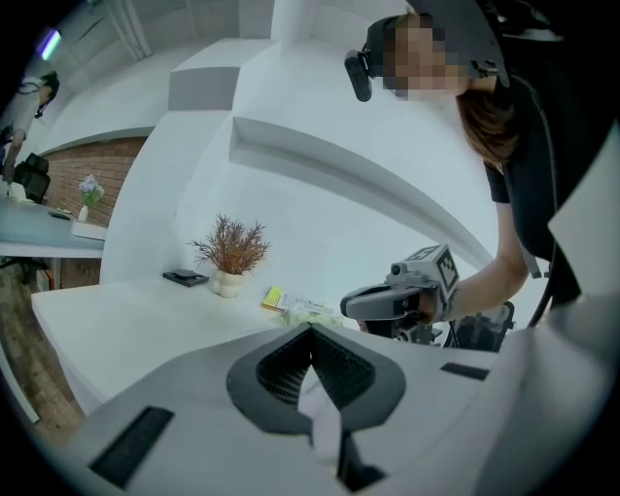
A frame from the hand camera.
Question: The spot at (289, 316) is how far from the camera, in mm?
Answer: 357 mm.

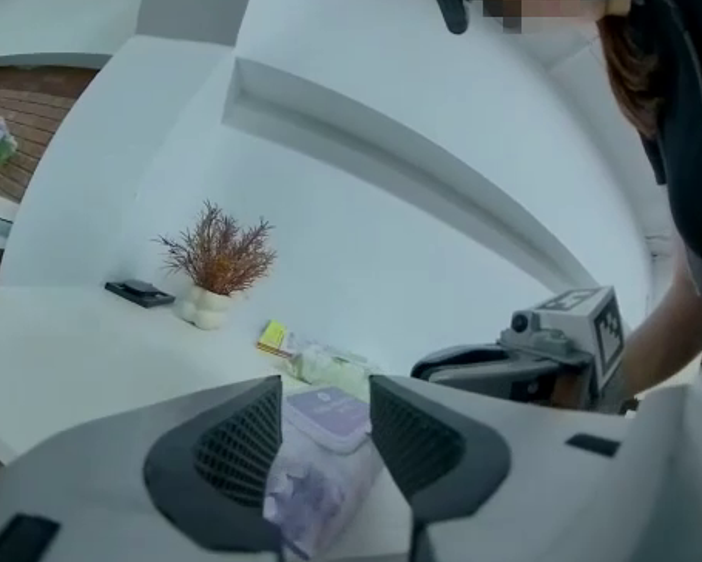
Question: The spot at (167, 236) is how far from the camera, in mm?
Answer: 541 mm.

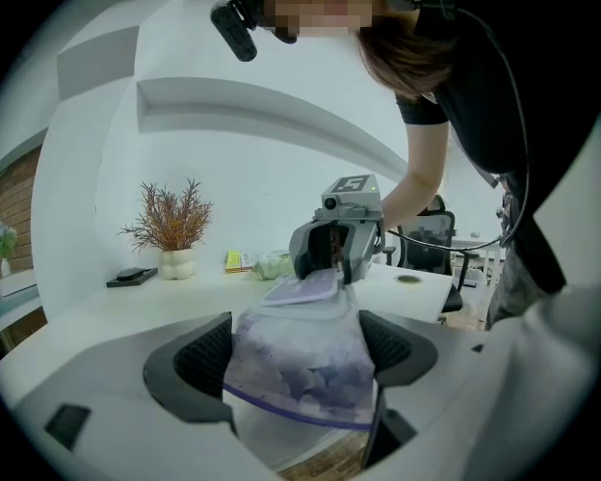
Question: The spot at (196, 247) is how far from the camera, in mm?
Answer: 496 mm.

